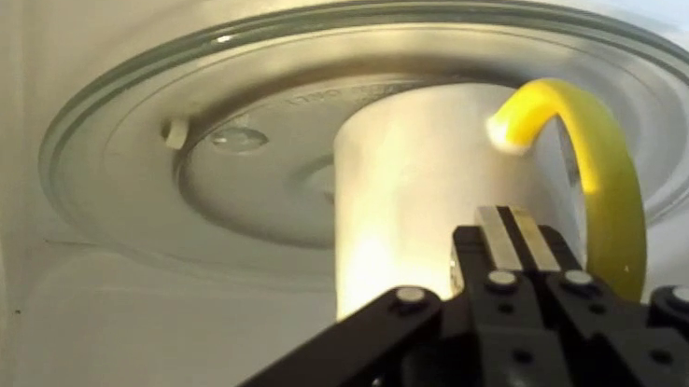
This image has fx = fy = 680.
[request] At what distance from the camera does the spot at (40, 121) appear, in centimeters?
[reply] It's 22.4cm away.
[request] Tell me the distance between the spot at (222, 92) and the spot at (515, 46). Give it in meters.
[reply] 0.090m
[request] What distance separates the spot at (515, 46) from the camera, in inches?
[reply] Somewhere near 7.6in.
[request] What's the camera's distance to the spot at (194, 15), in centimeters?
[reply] 18.4cm from the camera.
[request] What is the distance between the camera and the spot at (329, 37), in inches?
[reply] Around 7.5in.
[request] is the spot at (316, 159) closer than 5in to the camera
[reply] No.
